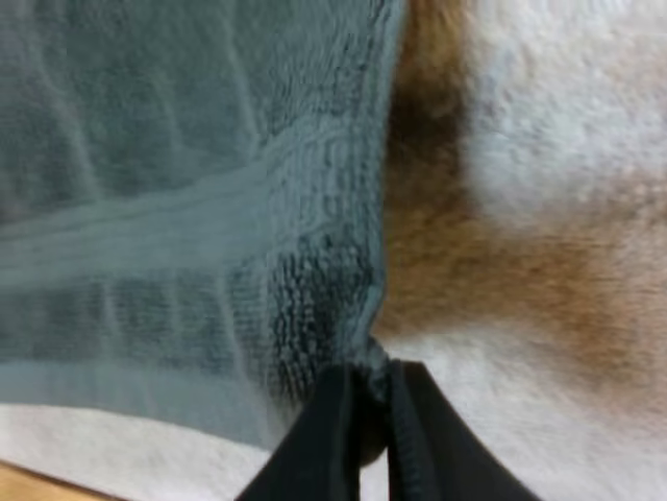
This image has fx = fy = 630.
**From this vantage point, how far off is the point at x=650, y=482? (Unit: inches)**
7.0 in

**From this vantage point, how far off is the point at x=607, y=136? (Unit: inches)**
6.4 in

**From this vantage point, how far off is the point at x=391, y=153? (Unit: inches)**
7.5 in

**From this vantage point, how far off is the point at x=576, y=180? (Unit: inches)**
6.6 in

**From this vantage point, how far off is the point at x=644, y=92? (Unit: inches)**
6.1 in

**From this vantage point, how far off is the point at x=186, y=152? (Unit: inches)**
6.6 in

